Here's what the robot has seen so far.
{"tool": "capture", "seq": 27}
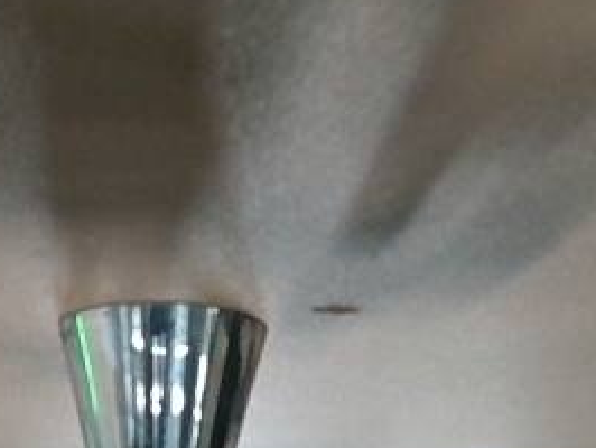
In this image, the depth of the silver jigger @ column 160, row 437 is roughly 15 centimeters.
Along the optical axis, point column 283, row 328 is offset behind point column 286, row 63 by 9 centimeters.
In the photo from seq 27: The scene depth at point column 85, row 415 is 16 centimeters.
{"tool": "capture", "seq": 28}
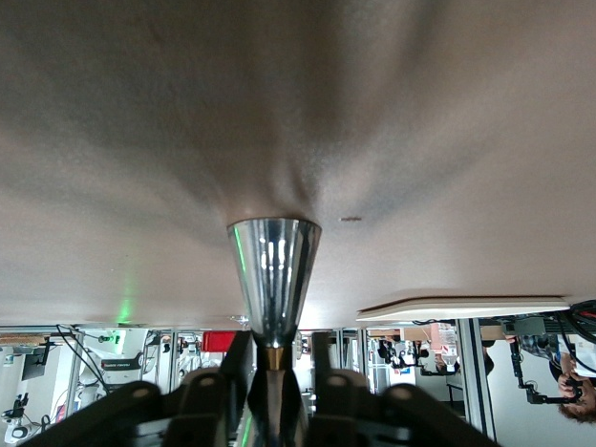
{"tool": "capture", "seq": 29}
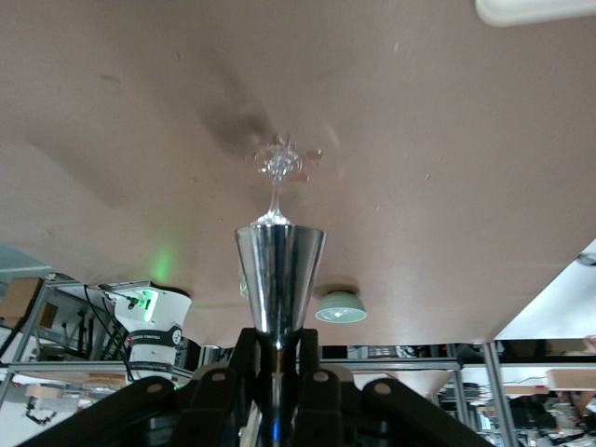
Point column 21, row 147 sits 50 centimeters from the camera.
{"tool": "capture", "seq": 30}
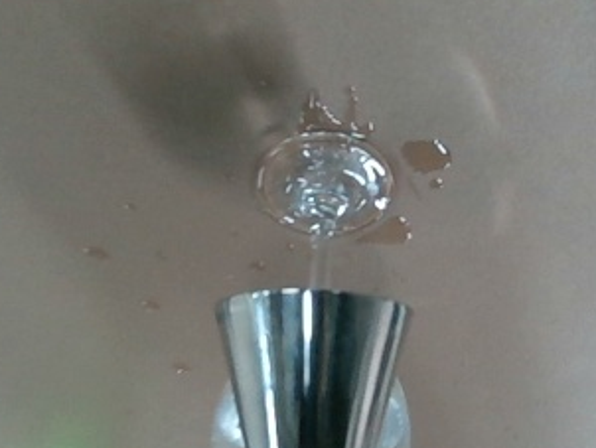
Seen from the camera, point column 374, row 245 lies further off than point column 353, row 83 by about 7 centimeters.
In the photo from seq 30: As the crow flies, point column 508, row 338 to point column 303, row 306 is 36 centimeters.
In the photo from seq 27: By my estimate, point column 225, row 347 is 15 centimeters from the camera.
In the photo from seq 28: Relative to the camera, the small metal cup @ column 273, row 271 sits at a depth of 14 centimeters.
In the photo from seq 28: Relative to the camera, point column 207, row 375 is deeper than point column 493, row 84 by 5 centimeters.
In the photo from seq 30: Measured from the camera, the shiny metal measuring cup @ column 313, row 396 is 14 centimeters away.
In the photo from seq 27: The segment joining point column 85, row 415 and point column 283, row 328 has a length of 4 centimeters.
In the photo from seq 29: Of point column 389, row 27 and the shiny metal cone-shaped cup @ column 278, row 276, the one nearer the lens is the shiny metal cone-shaped cup @ column 278, row 276.
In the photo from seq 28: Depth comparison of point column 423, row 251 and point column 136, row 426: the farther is point column 423, row 251.
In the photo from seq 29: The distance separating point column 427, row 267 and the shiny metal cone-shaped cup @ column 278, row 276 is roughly 74 centimeters.
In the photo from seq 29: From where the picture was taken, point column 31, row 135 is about 48 centimeters away.
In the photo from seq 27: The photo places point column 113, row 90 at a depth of 8 centimeters.
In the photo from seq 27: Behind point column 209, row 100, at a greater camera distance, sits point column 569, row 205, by 3 centimeters.
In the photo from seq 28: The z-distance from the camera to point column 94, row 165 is 10 centimeters.
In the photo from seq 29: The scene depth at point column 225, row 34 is 35 centimeters.
